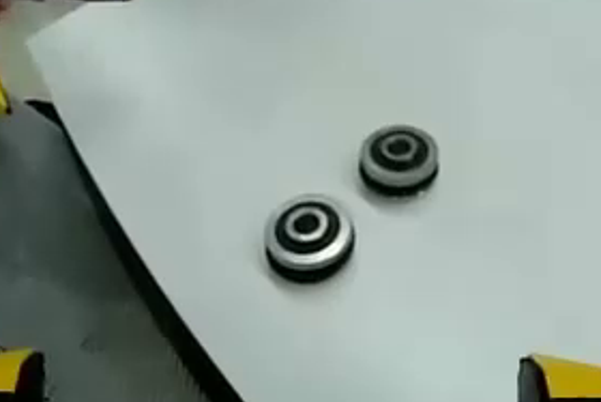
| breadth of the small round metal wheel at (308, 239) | 4 centimetres |
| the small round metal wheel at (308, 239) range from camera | 20 centimetres |
